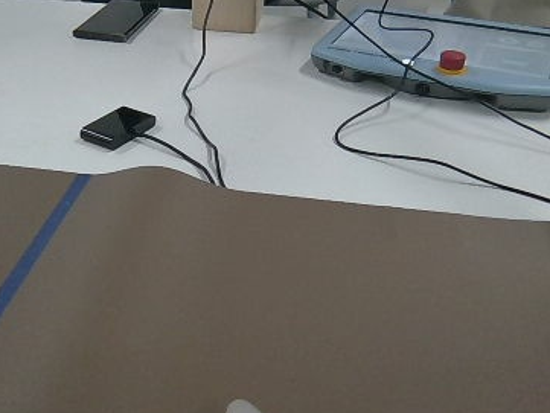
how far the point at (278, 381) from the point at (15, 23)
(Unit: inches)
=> 33.5 in
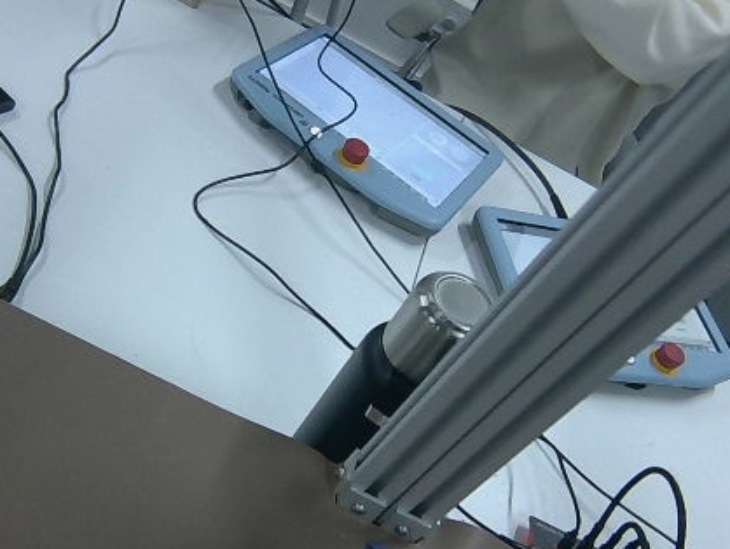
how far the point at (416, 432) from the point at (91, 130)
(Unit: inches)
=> 20.3 in
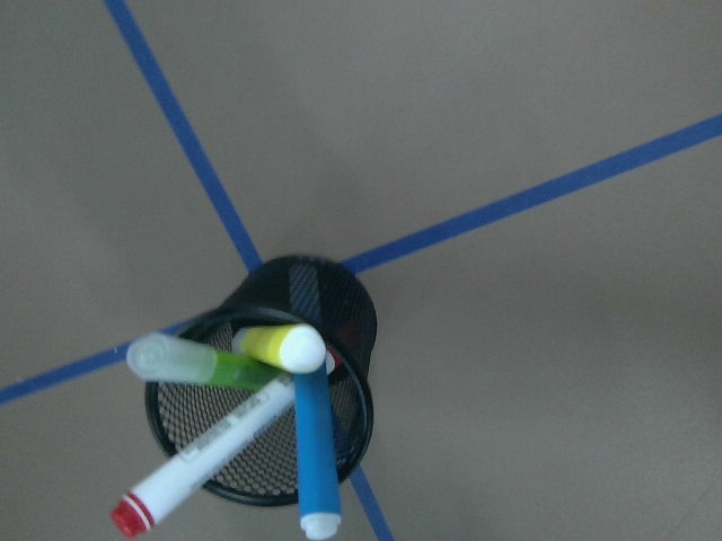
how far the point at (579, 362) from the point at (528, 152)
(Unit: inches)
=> 4.7 in
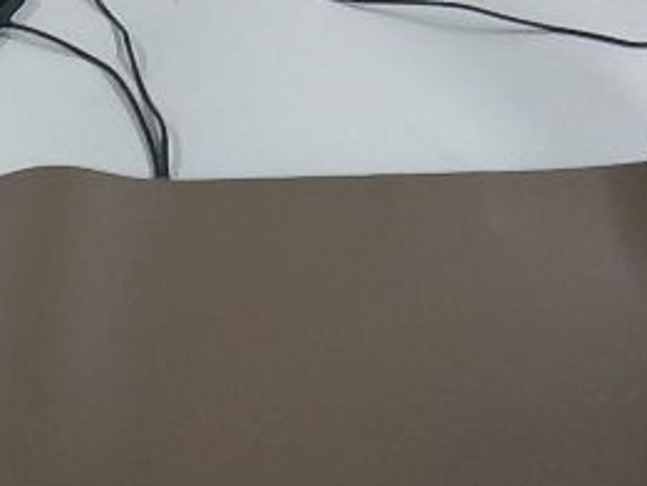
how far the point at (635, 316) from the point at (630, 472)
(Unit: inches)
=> 2.7 in
